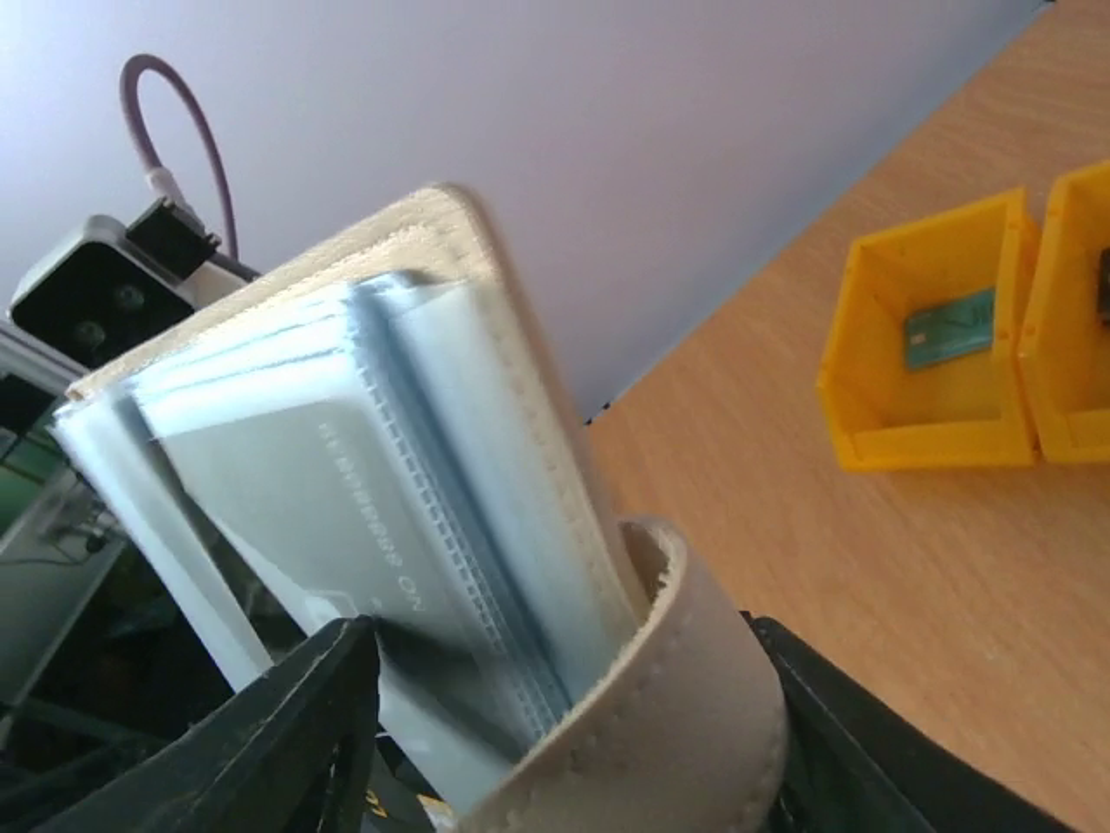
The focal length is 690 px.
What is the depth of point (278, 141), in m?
0.650
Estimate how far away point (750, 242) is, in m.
0.786
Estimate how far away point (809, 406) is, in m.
0.576
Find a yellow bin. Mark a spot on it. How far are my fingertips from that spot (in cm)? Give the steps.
Where the fingertips would meet: at (554, 653), depth ~ 9.5 cm
Yellow bin: at (904, 261), depth ~ 51.5 cm
Forward = object depth - fingertip depth = 51.5 - 9.5 = 42.0 cm
Right of the fingertips ~ 26.9 cm
Down from the fingertips ~ -14.8 cm
Total distance = sqrt(forward**2 + right**2 + down**2) = sqrt(42.0**2 + 26.9**2 + (-14.8)**2) = 52.0 cm
